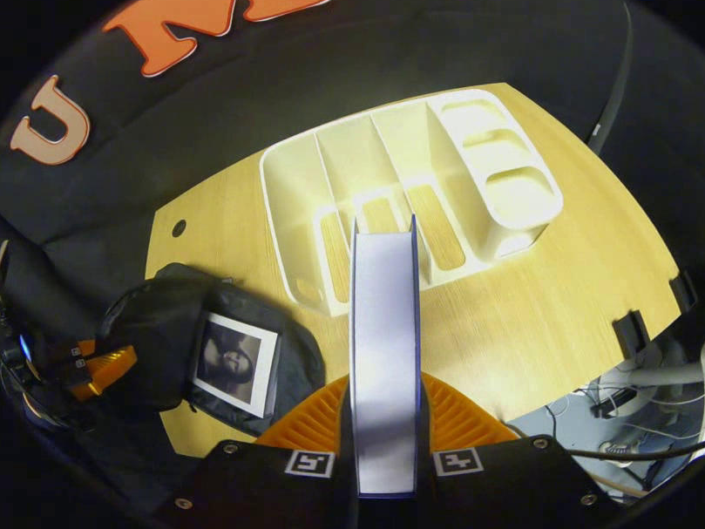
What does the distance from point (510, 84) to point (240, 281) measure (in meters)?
0.850

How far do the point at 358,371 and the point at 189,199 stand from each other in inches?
29.94

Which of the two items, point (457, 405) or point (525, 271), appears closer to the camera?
point (457, 405)

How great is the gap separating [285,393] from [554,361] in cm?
39.8

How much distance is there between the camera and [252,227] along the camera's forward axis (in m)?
0.543

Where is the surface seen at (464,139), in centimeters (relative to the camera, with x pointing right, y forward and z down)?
(13.5, 29.2, -17.6)

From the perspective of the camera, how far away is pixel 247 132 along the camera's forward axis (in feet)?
1.817

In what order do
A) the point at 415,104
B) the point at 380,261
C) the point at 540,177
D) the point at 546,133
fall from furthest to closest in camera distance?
the point at 546,133 > the point at 415,104 > the point at 540,177 > the point at 380,261

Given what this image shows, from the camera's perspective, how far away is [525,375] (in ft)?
0.992

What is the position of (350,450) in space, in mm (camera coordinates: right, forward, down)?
(-2, 75, 71)

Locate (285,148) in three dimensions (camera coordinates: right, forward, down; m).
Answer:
(-0.095, 0.345, -0.180)

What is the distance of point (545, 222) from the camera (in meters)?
0.247

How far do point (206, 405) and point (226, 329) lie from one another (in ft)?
0.581

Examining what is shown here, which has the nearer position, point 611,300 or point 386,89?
point 611,300

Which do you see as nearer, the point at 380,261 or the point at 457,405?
the point at 457,405

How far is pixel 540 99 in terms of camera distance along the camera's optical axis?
0.512m

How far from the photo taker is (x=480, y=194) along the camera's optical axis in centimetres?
26.8

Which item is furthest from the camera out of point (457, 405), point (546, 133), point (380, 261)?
point (546, 133)

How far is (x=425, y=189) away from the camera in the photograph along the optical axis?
1.485ft

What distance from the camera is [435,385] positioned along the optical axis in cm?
12.1

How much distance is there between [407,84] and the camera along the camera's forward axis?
0.505 meters

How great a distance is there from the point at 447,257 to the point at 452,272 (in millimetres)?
28

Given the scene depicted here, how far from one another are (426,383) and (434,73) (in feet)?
2.234
